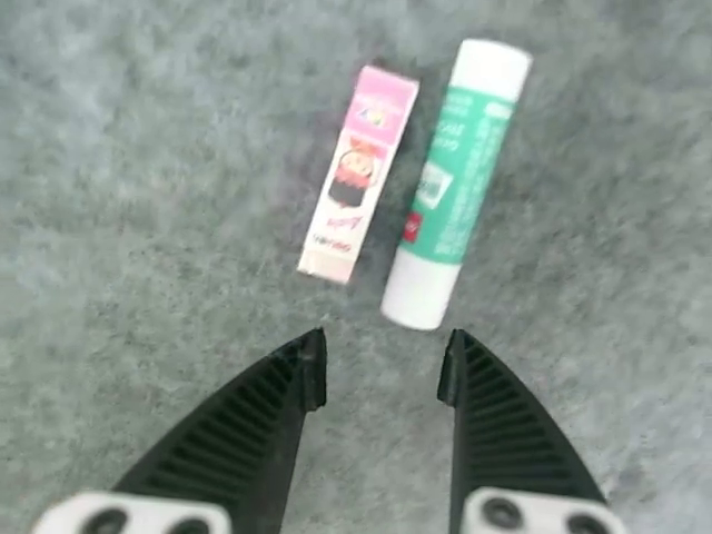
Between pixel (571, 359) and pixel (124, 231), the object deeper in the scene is pixel (571, 359).
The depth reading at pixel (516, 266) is 17 cm.
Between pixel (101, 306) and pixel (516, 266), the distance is 14 cm.
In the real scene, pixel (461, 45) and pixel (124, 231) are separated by 12 cm, point to point.
